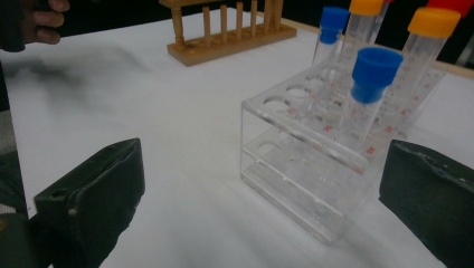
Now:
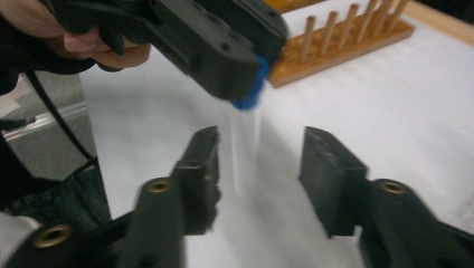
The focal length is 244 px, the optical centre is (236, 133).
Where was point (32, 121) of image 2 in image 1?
out of view
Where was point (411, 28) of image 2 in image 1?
[294, 29]
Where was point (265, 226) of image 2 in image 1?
[169, 141]
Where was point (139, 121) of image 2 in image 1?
[61, 93]
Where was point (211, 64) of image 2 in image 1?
moved
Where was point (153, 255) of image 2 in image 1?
on the gripper
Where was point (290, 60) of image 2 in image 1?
[198, 47]
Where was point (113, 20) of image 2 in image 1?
moved
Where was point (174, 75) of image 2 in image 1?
[101, 65]
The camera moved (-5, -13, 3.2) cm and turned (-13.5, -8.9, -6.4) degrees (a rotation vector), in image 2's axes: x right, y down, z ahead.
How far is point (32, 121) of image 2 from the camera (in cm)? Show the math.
In image 1: out of view, so can't triangulate
Estimated depth ≈ 114.1 cm
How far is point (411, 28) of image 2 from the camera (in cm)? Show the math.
In image 1: (294, 29)
Lens distortion: small
Corrected for the turn = (294, 29) rotated by (13.5, 8.9, 6.4) degrees = (366, -46)
Disparity in y = -46 − 28 = -74 px
Pixels from centre = -46 − 133 = -179 px
Depth = (focal length × move down − pixels from centre × move ahead) ÷ disparity = (244 × (-13) − (-179) × 3.2) ÷ (-74) = (-3172 − (-572.8)) ÷ (-74) = -2599.2 ÷ (-74) = 35.1 cm
